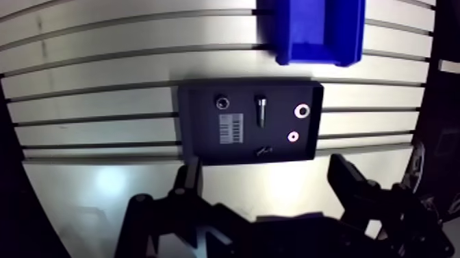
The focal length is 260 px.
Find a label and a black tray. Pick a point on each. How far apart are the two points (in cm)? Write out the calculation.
Label: at (231, 120), depth: about 39.9 cm
Black tray: at (207, 128), depth: about 40.5 cm
Difference across the image: about 3.9 cm
Depth difference = 40.5 - 39.9 = 0.6 cm
Total distance = sqrt(difference across the image^2 + depth difference^2) = sqrt(3.9^2 + 0.6^2) = 3.9 cm
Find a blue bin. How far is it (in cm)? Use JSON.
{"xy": [320, 24], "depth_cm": 34.1}
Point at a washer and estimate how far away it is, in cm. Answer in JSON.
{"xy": [302, 107], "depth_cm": 39.2}
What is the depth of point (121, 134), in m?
0.412
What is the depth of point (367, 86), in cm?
38.6
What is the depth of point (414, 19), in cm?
32.8
